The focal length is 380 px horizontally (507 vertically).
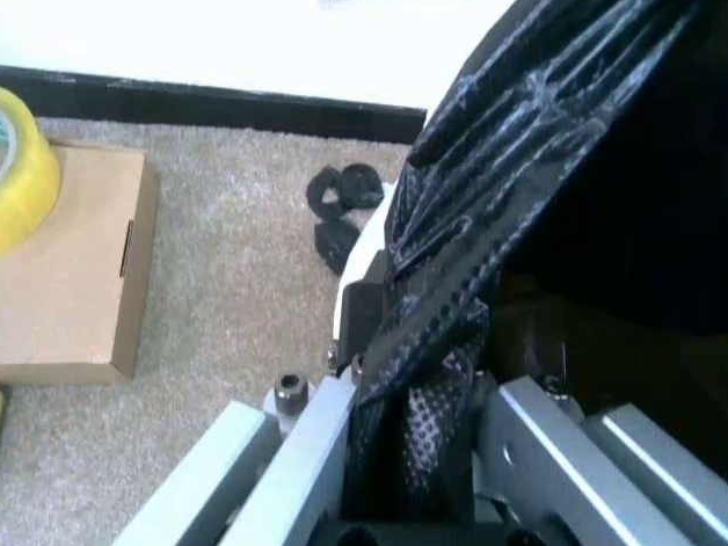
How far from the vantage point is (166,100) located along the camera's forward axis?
475 millimetres

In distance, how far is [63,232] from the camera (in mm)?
364

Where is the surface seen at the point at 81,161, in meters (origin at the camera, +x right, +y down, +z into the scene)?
(-0.300, -0.089, 0.394)

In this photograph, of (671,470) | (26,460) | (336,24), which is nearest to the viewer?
(671,470)

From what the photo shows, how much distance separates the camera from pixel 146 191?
42.4 centimetres

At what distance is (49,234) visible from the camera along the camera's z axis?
0.359m

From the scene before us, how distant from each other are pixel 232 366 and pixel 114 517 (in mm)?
145

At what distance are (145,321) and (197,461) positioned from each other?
1.318 ft

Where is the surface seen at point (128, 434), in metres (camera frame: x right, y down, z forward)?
(-0.234, 0.120, 0.369)

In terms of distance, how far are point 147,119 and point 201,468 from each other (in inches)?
20.54

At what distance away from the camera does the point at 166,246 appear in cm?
44.7

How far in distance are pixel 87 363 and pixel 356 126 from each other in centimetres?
39.3

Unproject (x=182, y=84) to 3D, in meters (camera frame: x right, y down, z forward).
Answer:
(-0.227, -0.178, 0.468)

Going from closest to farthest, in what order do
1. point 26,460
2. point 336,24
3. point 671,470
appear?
1. point 671,470
2. point 26,460
3. point 336,24

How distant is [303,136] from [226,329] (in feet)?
0.792

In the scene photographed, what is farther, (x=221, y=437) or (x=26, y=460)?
(x=26, y=460)

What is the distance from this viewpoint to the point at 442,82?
1.695ft

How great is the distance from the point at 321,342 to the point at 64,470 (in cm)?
26.3

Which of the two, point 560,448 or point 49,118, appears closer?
point 560,448

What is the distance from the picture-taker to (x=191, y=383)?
0.403 m

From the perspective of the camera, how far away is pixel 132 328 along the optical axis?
38.8 cm

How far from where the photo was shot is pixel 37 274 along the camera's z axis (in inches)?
13.55

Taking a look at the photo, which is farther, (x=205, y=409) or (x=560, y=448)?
(x=205, y=409)
